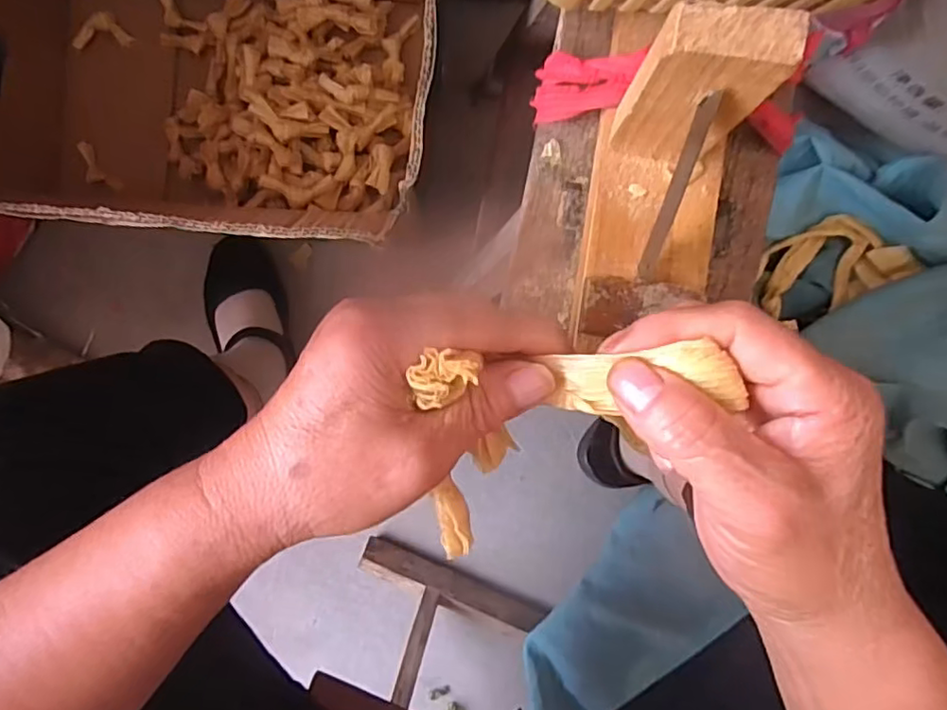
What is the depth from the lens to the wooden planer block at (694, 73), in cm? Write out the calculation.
Edges: (610, 147), (808, 18)
Real span across the line of sight: about 9.6 cm
Span in the image = sqrt((808 - 610)^2 + (147 - 18)^2) = 236 px
Focal length: about 610 px
Distance from the camera = focal length * real span / span in the image = 610 * 9.6 / 236 = 24.8 cm
